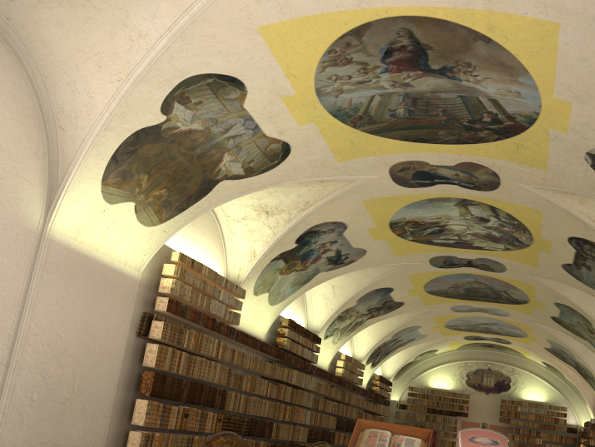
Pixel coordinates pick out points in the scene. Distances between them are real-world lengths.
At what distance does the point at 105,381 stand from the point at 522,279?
48.0 ft

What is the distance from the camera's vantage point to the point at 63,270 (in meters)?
12.4

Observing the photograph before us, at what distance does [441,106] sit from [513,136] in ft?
5.02

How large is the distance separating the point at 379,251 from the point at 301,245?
11.4ft

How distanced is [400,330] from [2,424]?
939 inches

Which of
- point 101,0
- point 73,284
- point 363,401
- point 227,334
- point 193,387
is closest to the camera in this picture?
point 101,0

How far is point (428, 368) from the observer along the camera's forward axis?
138 feet

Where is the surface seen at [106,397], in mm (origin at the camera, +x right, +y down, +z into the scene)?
(-3605, 3277, 13947)

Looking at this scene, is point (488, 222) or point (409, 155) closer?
point (409, 155)

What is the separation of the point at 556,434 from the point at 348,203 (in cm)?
2730

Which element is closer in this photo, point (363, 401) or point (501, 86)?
point (501, 86)

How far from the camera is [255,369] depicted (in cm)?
1990

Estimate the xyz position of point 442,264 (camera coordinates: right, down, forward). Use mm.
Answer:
(4712, 1327, 23926)

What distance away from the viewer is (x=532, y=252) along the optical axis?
20256mm

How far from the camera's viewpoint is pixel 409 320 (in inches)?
1260

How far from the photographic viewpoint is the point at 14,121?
11.2 metres

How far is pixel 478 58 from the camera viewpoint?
11180 mm

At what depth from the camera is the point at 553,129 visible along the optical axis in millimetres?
12521

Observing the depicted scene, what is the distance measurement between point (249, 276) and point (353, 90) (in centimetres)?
769

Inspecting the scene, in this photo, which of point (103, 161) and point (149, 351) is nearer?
point (103, 161)

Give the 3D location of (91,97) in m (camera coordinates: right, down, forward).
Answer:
(-3.18, -1.94, 11.47)

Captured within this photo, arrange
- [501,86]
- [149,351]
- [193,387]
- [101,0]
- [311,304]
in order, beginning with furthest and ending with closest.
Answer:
[311,304] > [193,387] > [149,351] > [501,86] > [101,0]

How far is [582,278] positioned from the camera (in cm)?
2005
